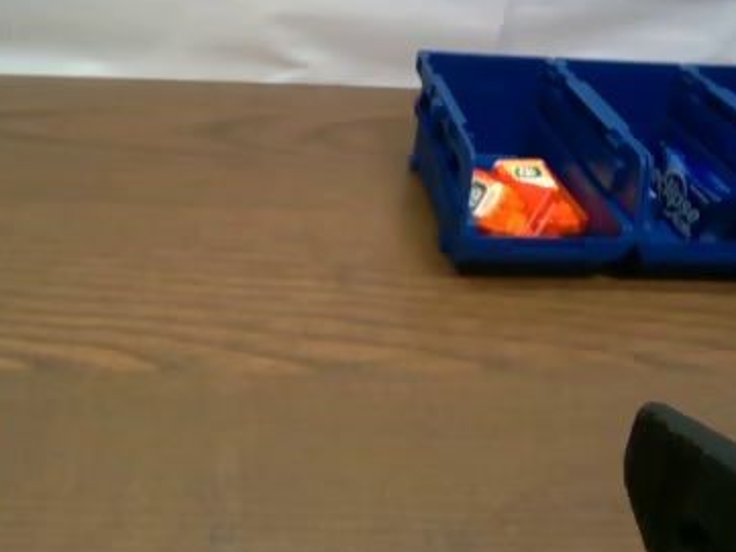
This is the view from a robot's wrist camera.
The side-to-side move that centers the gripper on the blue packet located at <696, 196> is 22.6 centimeters right.
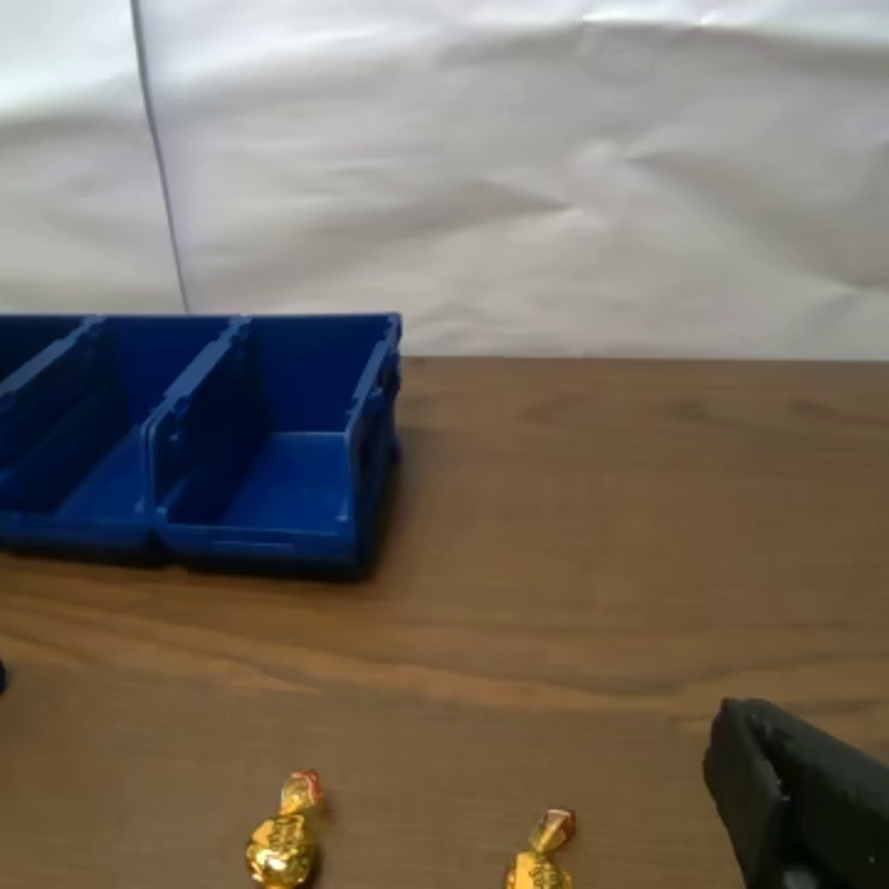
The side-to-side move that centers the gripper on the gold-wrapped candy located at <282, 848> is 2.1 centimeters left.
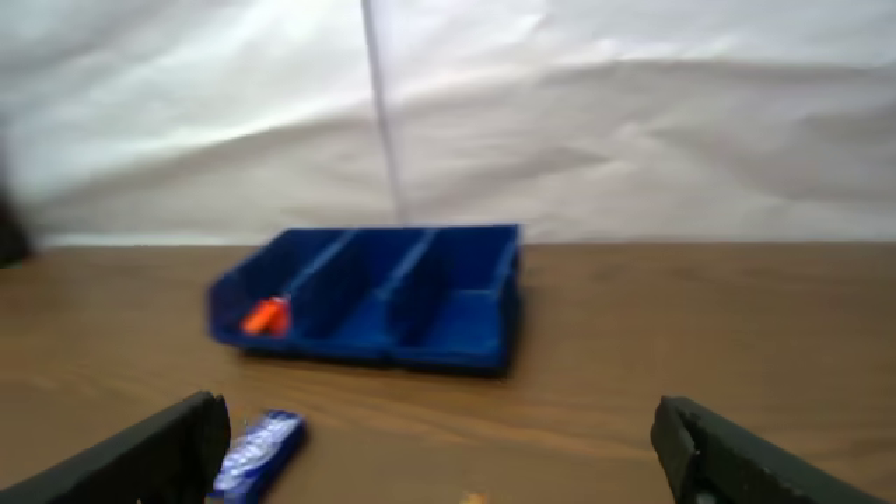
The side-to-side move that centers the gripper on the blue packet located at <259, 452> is 13.4 centimeters left.
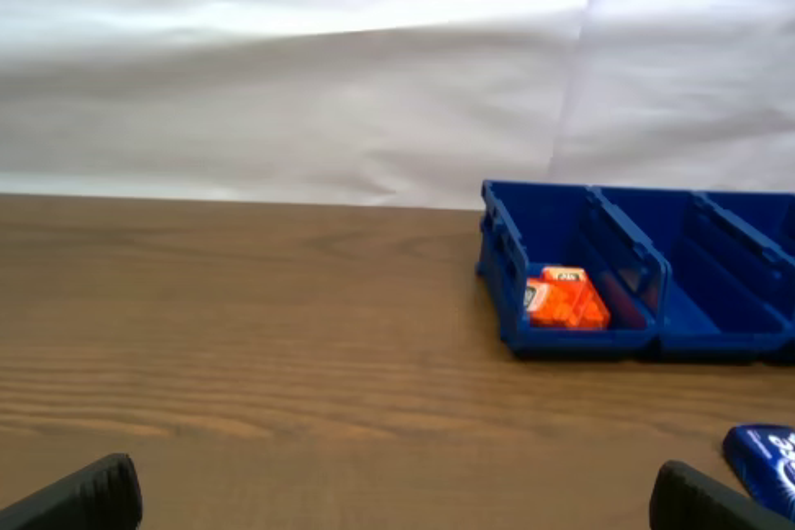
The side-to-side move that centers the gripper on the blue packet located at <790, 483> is 20.0 centimeters right.
